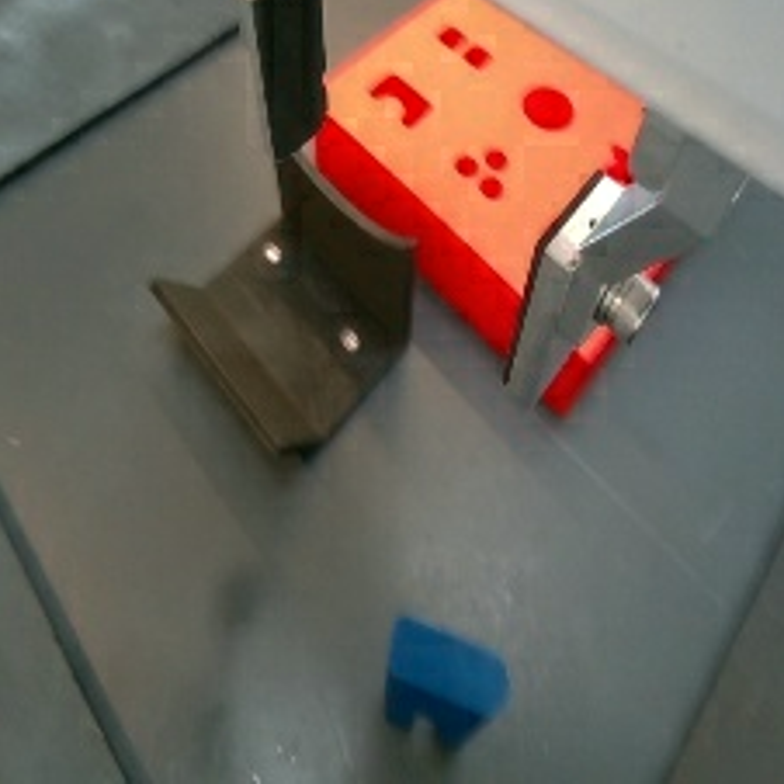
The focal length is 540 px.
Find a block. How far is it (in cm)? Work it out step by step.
Pixel: (435, 674)
Opposite edges: (390, 667), (501, 708)
Size in the image = √((501 − 390)² + (708 − 667)²) = 118 px
True size ≈ 3.6 cm
Distance from the camera = focal length × true size / size in the image = 540 × 3.6 / 118 = 16.5 cm
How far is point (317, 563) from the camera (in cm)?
29.0
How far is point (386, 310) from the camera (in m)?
0.335
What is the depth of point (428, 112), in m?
0.373
